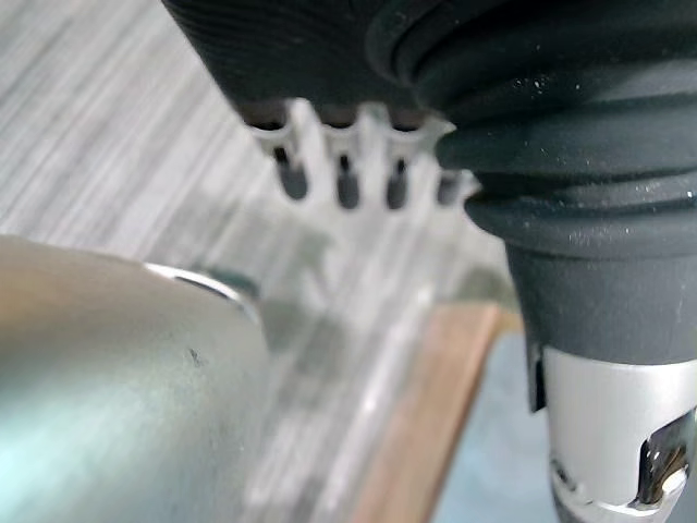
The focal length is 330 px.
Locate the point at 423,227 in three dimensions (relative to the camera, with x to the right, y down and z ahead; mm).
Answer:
(128, -89, 665)

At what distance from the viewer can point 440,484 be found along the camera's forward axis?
430 millimetres

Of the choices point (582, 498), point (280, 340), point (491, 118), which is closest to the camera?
point (491, 118)

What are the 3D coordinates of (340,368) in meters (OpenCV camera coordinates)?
(-0.035, 0.174, 0.587)

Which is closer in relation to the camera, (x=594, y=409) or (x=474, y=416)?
(x=594, y=409)

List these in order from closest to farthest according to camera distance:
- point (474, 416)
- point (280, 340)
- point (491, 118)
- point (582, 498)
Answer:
point (491, 118) < point (582, 498) < point (474, 416) < point (280, 340)

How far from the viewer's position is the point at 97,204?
0.497 m

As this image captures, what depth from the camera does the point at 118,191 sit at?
19.95 inches

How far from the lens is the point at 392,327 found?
0.625 meters

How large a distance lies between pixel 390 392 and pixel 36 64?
2.556ft

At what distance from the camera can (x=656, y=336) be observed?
61 mm

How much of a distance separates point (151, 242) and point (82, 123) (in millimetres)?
206

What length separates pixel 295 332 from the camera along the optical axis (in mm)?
569

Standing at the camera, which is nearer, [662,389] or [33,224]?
[662,389]

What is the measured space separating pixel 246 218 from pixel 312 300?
0.179 m

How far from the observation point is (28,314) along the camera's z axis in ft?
0.291

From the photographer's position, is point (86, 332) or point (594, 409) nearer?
point (594, 409)

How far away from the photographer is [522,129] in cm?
5.7

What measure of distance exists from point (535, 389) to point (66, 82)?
72.1 cm

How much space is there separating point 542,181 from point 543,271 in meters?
0.019

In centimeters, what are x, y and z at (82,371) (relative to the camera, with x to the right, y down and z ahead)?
(-7.5, 2.7, 8.9)

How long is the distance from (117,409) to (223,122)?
1.904 feet

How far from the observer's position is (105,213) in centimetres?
49.9
